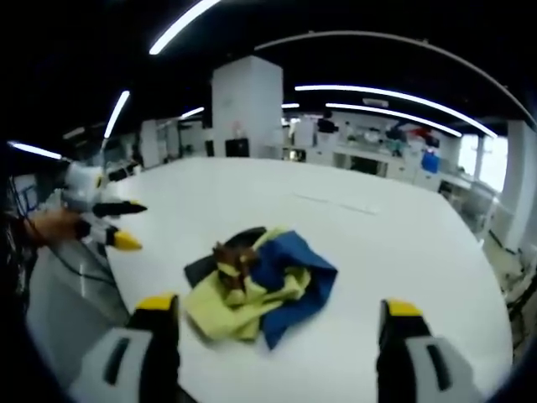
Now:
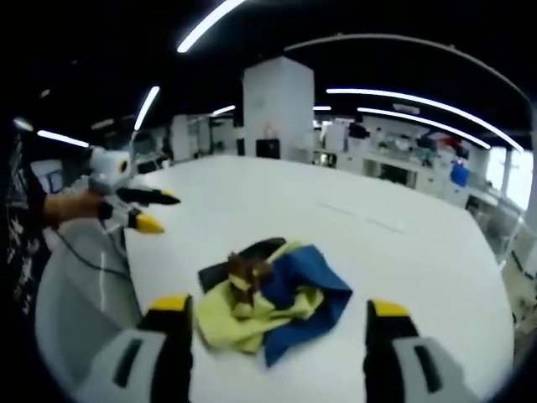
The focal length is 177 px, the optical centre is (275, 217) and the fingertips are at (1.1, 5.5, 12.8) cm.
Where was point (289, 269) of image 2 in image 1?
[275, 254]
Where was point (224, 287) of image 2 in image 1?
[213, 278]
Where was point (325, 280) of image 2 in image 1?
[310, 260]
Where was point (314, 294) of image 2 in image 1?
[301, 275]
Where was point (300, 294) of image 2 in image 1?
[289, 275]
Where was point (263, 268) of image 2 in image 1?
[251, 254]
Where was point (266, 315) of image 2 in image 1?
[259, 299]
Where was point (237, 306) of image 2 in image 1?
[230, 294]
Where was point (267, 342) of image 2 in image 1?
[264, 326]
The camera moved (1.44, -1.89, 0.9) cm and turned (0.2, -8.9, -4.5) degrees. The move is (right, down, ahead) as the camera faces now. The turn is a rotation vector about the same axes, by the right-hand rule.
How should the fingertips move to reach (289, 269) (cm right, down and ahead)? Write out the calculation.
In image 1: (275, 254)
Lens distortion: too large to triangulate
Depth by eye ≈ 24.1 cm
Right of the camera ≈ 2.0 cm
Down from the camera ≈ 7.3 cm
From the fingertips = (right, down, depth) - fingertips = (2.0, 7.3, 24.1) - (1.1, 5.5, 12.8) = (0.9, 1.8, 11.3) cm
Would closing now pinch that exact spot? no
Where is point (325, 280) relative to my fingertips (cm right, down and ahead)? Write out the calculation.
In image 1: (310, 260)
Lens distortion: too large to triangulate
Depth by eye ≈ 23.7 cm
Right of the camera ≈ 7.2 cm
Down from the camera ≈ 9.0 cm
From the fingertips = (right, down, depth) - fingertips = (7.2, 9.0, 23.7) - (1.1, 5.5, 12.8) = (6.1, 3.5, 10.9) cm
Would closing now pinch that exact spot? no
